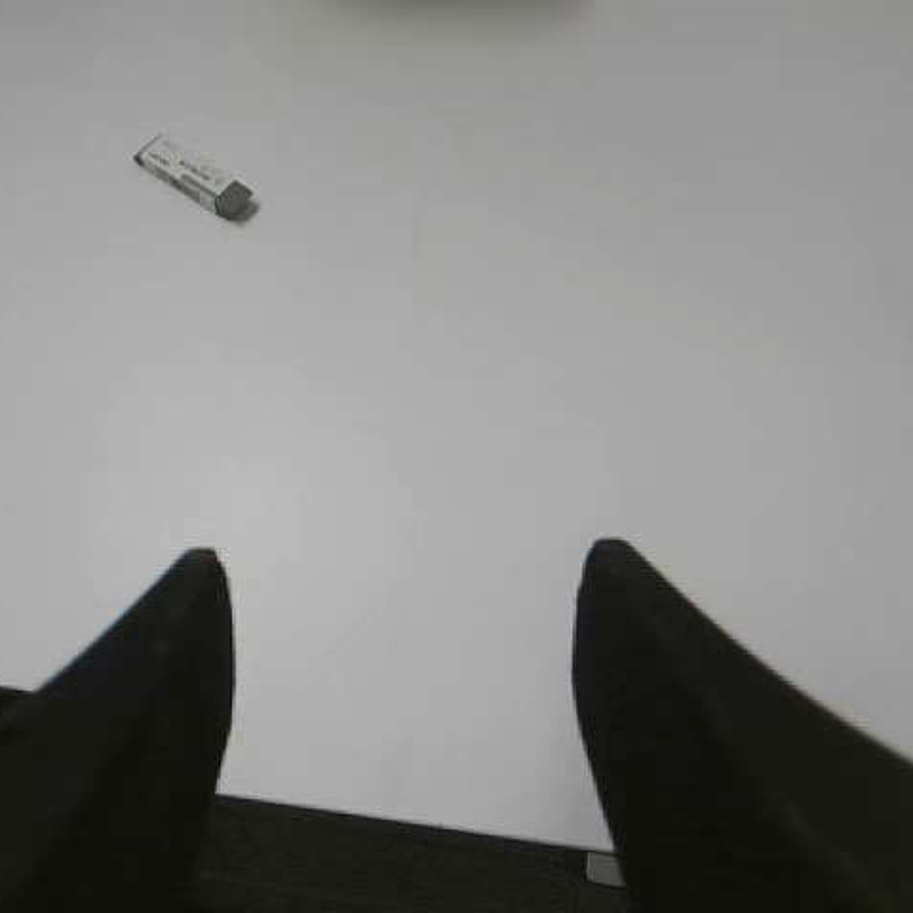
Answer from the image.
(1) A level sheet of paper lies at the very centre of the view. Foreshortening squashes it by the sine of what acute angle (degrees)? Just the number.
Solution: 66
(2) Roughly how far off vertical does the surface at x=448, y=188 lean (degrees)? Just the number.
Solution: 90
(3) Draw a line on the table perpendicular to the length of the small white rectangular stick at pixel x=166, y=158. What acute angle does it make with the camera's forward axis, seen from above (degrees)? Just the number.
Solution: 36
